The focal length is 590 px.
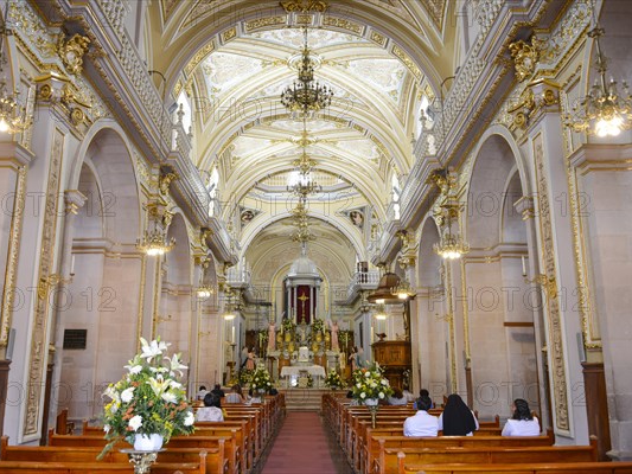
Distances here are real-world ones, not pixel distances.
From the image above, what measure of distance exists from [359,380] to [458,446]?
408cm

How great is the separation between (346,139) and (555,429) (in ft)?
59.2

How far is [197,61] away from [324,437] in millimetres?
9363

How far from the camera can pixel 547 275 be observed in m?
7.43

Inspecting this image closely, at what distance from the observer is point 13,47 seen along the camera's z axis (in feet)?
21.7

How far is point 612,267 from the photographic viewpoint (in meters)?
6.52

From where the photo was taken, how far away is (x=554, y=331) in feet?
24.1

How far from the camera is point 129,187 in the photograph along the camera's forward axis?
11.6 metres

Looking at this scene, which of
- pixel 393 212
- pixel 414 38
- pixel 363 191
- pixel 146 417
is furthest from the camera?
pixel 363 191

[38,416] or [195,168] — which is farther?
[195,168]

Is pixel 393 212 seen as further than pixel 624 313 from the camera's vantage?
Yes

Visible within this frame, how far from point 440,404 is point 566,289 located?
9180 millimetres

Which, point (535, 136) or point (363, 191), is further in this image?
point (363, 191)

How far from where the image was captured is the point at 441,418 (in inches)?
312

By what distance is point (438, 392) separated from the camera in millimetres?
16569

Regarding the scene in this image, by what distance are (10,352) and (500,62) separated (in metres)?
7.53

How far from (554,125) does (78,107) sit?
6.34 meters

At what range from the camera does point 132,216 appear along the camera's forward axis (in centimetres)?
1180

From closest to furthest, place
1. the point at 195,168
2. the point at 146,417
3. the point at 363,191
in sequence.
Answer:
the point at 146,417, the point at 195,168, the point at 363,191

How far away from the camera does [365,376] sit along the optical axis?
1041cm

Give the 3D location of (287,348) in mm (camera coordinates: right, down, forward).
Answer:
(-1609, 6324, 33229)

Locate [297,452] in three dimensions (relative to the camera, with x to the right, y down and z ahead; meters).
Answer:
(-0.34, 3.90, 10.67)

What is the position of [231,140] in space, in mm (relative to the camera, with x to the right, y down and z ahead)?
(-2884, -3308, 20130)
